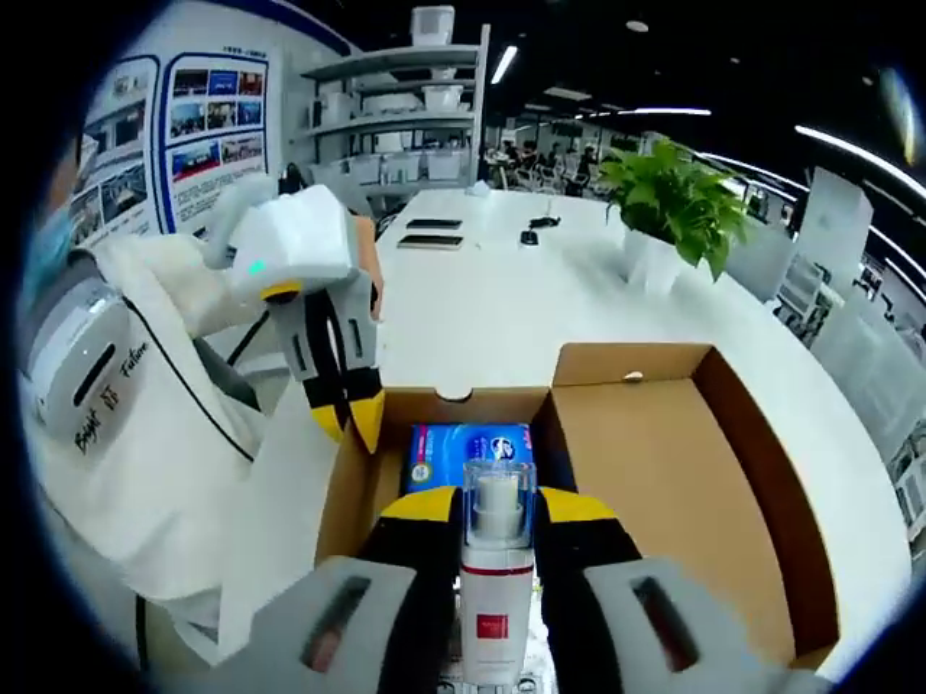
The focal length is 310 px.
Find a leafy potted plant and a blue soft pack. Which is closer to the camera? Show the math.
Leafy potted plant: at (673, 201), depth ≈ 46.0 cm
Blue soft pack: at (442, 447), depth ≈ 22.3 cm
Depths: 22.3 < 46.0
Closer: blue soft pack
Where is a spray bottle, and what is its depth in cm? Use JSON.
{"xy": [497, 571], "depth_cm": 9.0}
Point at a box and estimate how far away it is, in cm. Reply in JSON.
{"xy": [654, 430], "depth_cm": 20.4}
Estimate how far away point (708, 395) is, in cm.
22.6
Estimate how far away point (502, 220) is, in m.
0.974
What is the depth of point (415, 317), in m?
0.470
